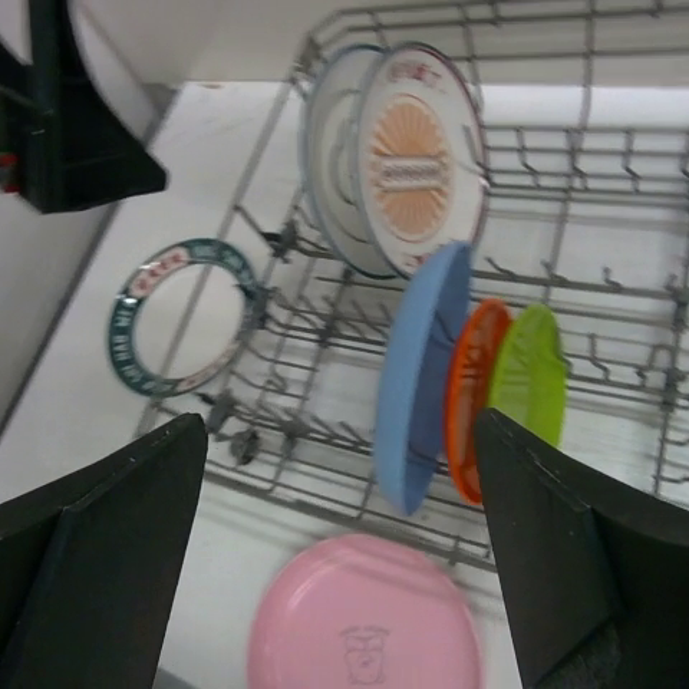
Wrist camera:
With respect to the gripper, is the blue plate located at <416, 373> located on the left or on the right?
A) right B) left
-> A) right
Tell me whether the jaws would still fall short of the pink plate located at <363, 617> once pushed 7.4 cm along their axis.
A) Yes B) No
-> B) No
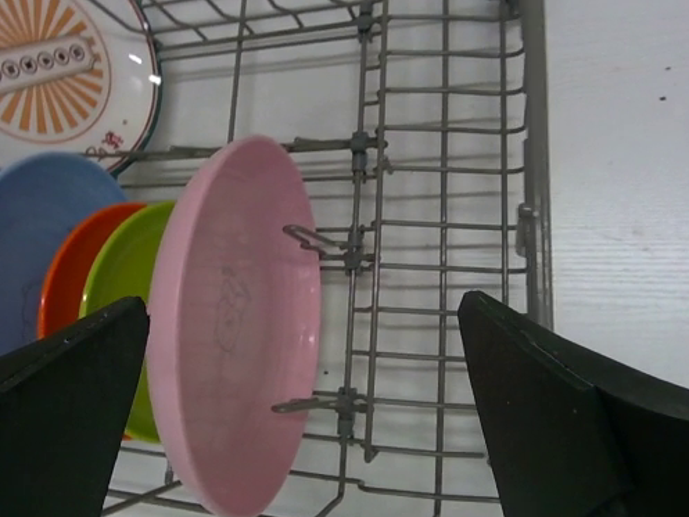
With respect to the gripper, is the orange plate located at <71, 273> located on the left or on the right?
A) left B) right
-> A) left
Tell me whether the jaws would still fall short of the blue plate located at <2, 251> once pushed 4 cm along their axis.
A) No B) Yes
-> B) Yes
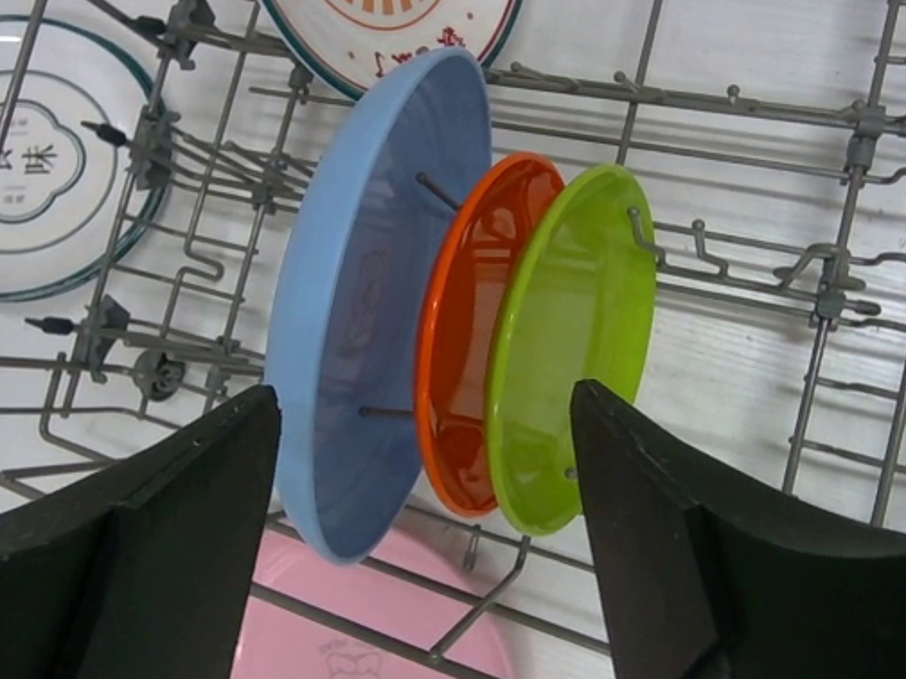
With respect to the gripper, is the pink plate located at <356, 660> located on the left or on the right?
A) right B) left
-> B) left
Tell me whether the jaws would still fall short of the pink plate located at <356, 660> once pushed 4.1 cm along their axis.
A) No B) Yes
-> A) No
